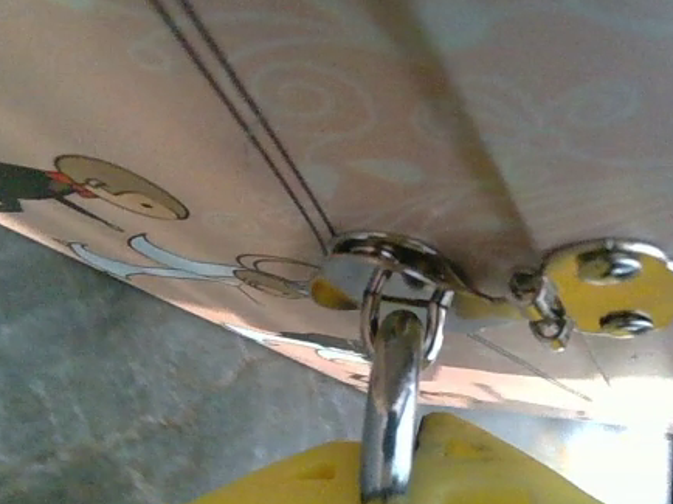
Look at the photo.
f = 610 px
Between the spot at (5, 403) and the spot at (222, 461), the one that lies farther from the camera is the spot at (222, 461).
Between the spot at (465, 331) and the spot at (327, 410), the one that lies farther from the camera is the spot at (327, 410).
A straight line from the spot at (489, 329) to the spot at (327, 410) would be 85mm long.
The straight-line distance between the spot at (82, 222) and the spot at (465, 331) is 52mm.
